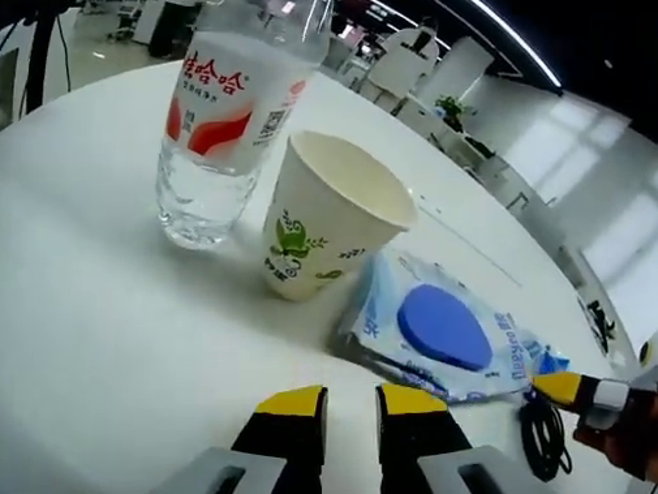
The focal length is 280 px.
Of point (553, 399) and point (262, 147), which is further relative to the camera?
point (553, 399)

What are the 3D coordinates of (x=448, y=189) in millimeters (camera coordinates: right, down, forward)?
(255, -127, 549)

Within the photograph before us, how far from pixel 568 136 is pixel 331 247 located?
4248 mm

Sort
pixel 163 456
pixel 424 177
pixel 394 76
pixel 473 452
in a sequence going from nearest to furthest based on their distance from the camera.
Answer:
pixel 473 452, pixel 163 456, pixel 424 177, pixel 394 76

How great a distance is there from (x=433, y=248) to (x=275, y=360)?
0.794 feet

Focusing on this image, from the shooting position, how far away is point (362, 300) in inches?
6.64

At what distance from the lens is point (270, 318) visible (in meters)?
0.149

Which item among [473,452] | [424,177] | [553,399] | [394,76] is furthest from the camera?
[394,76]

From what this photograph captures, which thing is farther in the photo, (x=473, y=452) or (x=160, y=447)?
(x=160, y=447)

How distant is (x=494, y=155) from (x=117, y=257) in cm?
344.3

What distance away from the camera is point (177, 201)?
12.7cm

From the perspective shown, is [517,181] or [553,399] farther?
[517,181]

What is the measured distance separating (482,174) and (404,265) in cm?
310.2

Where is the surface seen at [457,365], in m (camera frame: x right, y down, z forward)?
(0.103, 0.095, 0.191)

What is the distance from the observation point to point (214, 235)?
0.492ft

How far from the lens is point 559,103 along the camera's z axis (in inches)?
108.58

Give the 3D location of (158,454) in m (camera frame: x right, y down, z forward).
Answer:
(-0.074, 0.082, 0.074)

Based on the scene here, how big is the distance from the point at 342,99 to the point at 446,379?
63.6 cm

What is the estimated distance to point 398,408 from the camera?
8.1cm

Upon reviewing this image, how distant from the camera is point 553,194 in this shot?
2.468 metres

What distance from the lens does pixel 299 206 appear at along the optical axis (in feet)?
0.397

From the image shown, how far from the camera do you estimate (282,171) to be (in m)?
0.127

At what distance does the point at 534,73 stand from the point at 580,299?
446.9cm
